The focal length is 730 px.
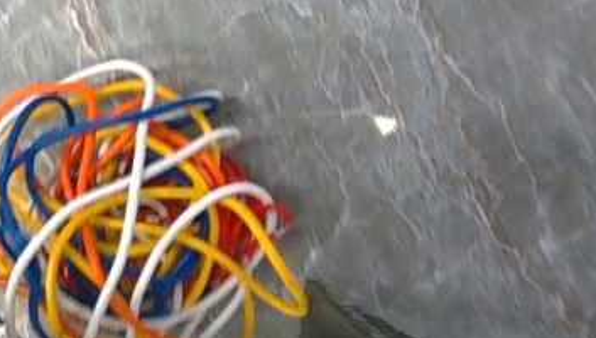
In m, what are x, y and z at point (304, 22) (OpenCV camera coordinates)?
(0.001, -0.030, 0.158)

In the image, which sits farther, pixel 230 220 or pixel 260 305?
pixel 260 305

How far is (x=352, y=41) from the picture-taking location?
158 mm

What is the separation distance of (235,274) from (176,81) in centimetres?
4.7

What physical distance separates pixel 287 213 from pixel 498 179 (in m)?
0.04

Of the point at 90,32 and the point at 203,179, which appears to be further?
the point at 90,32

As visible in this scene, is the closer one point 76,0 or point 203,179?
point 203,179

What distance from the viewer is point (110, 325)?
0.433 feet

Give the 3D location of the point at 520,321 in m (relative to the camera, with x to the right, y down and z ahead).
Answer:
(0.046, 0.033, 0.167)

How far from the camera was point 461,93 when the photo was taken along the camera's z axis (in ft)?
0.52

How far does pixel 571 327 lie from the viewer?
0.545ft

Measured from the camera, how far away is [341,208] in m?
0.17

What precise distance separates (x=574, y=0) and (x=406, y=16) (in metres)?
0.03

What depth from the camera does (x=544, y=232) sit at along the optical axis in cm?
16.3

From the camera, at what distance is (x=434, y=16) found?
155mm

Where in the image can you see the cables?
(105, 239)

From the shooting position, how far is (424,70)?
0.16 m

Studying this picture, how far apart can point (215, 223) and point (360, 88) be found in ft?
0.14
